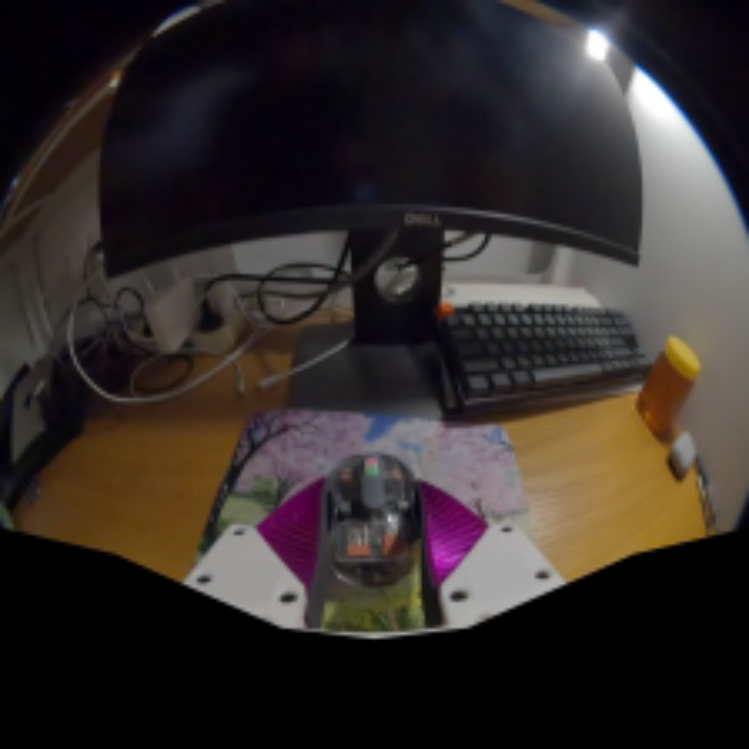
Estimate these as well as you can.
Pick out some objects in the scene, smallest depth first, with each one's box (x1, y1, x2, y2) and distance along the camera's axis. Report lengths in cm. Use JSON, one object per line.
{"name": "small white object", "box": [438, 522, 565, 629], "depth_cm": 6.8}
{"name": "small white object", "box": [184, 525, 308, 629], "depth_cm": 6.8}
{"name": "cherry blossom mouse pad", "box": [197, 408, 528, 629], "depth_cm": 25.0}
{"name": "black keyboard", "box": [438, 304, 652, 415], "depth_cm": 28.1}
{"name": "white power adapter", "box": [144, 278, 201, 354], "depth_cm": 32.0}

